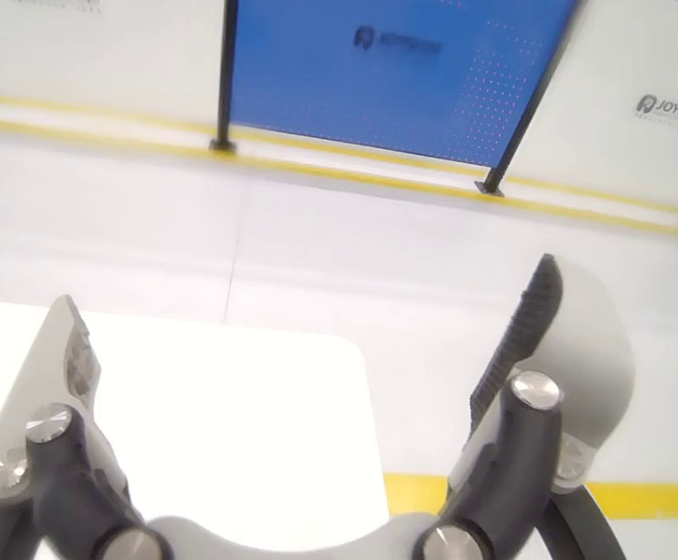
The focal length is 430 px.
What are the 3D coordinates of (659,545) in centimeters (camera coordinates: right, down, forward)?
(83.0, 68.6, 110.8)

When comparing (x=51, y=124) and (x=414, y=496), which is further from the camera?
(x=51, y=124)

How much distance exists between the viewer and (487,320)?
154.8 centimetres

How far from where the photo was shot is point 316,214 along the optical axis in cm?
177.9

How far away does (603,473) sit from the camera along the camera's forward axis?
48.06 inches

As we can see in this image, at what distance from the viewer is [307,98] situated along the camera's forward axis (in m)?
1.991

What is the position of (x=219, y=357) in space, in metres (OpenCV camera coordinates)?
(-0.129, 0.082, 0.443)

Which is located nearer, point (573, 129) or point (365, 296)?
point (365, 296)

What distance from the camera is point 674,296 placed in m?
1.939

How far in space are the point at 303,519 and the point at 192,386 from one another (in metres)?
0.161

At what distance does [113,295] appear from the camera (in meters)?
1.260

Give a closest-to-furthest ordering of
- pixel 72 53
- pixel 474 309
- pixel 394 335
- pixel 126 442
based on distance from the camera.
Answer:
pixel 126 442
pixel 394 335
pixel 474 309
pixel 72 53

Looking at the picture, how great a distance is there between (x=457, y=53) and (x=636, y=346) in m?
1.420

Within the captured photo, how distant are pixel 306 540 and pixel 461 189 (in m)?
2.082

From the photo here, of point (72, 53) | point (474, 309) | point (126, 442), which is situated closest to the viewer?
point (126, 442)

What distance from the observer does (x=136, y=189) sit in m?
1.664

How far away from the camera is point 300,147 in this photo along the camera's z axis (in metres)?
2.136

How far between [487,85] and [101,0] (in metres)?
1.757

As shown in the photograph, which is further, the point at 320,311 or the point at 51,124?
the point at 51,124

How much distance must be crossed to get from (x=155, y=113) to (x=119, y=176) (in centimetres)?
48.7

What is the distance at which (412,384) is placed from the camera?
127.1cm

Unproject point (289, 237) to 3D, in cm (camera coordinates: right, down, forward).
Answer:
(-20.1, -16.1, 164.1)

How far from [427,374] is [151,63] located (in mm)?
1778
